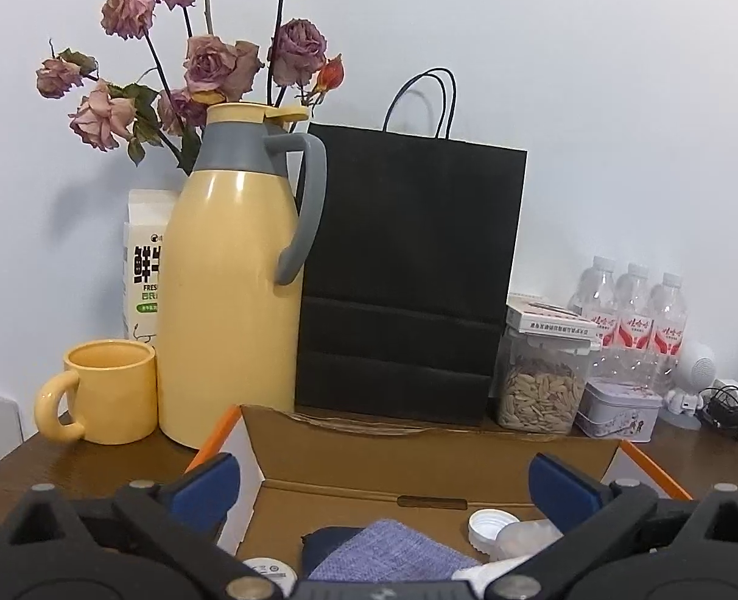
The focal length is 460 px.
<question>What's the camera's distance to pixel (144, 219)?</question>
<answer>About 44.2 cm</answer>
<question>Pixel (80, 470) vs pixel (593, 309): is the first one nearer the camera? (yes/no)</question>
<answer>Yes</answer>
<question>How far does pixel (581, 17) lie from the point of view of this shot?</question>
<answer>About 54.2 cm</answer>
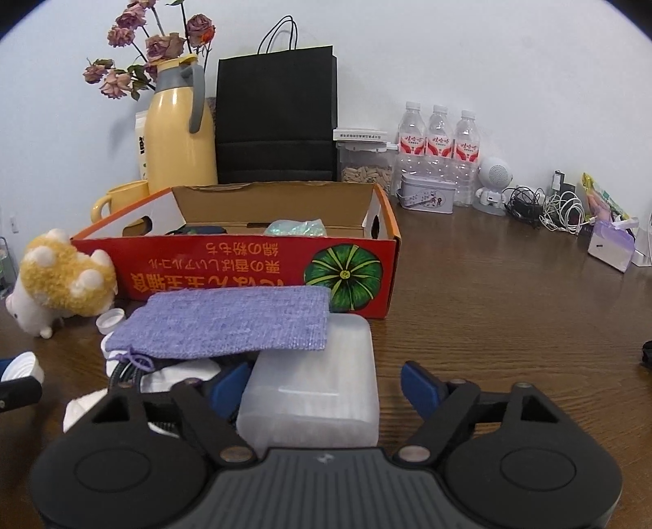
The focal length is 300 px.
<question>What's the camera's distance to pixel (162, 299)?</question>
<answer>About 20.1 cm</answer>
<question>Pixel (551, 228) vs pixel (452, 342): is the first one nearer the camera? (yes/no)</question>
<answer>No</answer>
<question>How far does pixel (101, 203) lie from the point of view of this shot?</question>
<answer>About 42.9 cm</answer>
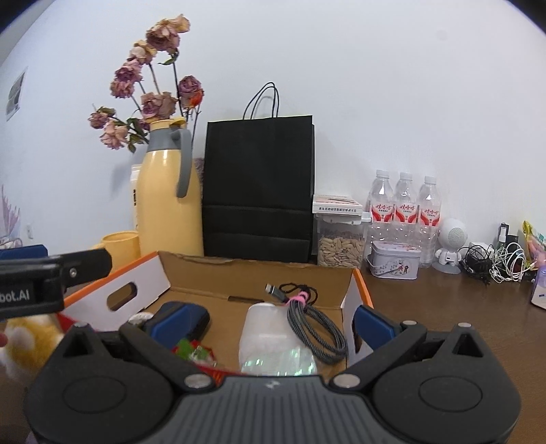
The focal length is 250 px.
<question>What's the camera's distance to pixel (281, 153)?</question>
<answer>About 50.6 cm</answer>
<question>Pixel (221, 112) vs pixel (277, 122): is the first one nearer the camera? (yes/no)</question>
<answer>No</answer>
<question>How far does pixel (256, 167) lie from the point of view of this shot?</question>
<answer>About 53.0 cm</answer>
